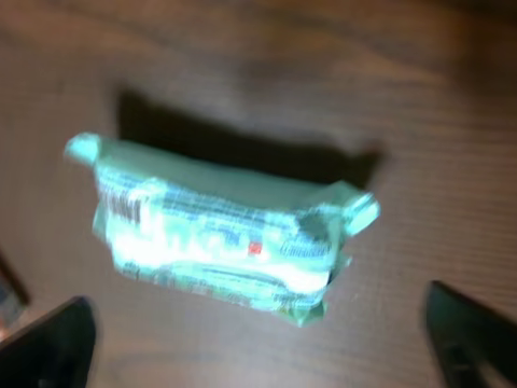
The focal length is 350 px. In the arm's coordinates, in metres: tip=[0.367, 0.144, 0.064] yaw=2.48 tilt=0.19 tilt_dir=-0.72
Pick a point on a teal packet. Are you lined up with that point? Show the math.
Teal packet: pixel (228, 233)
Where the gripper would land: (273, 236)
Offset right in the image ≈ -0.018 m
Offset up in the image ≈ 0.000 m
Image right, in the arm's axes = (cos(yaw), sin(yaw)) = (cos(2.48), sin(2.48)) = (-0.789, 0.614)
Image up, in the arm's axes = (-sin(yaw), cos(yaw)) = (-0.614, -0.789)
Move = offset right × image right + offset up × image up = -0.018 × (-0.789, 0.614) + 0.000 × (-0.614, -0.789) = (0.014, -0.011) m
Goal = tip + move = (0.367, 0.144) + (0.014, -0.011) = (0.381, 0.133) m
Distance to move = √(0.014² + (-0.011)²) = 0.018 m
Lined up (within 0.02 m)? 0.018 < 0.02, so yes
